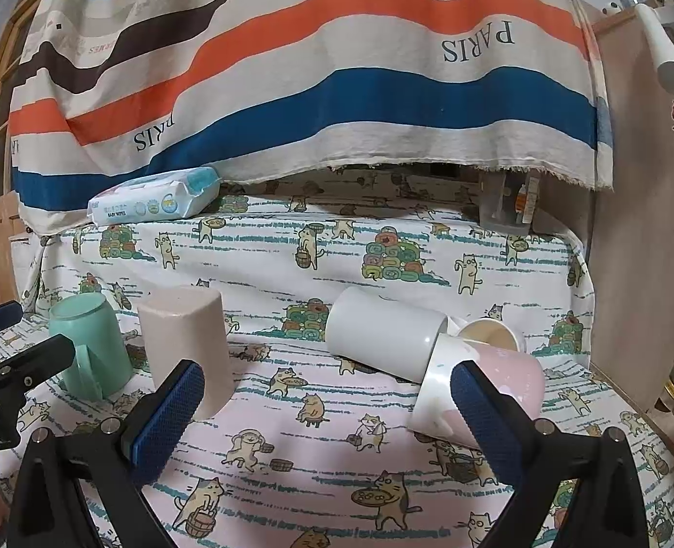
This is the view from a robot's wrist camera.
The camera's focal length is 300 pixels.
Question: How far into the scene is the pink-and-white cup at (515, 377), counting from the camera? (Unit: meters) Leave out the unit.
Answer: 0.17

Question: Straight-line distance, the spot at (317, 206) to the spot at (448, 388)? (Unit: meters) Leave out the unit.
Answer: 0.32

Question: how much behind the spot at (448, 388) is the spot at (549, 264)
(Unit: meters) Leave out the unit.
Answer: 0.16

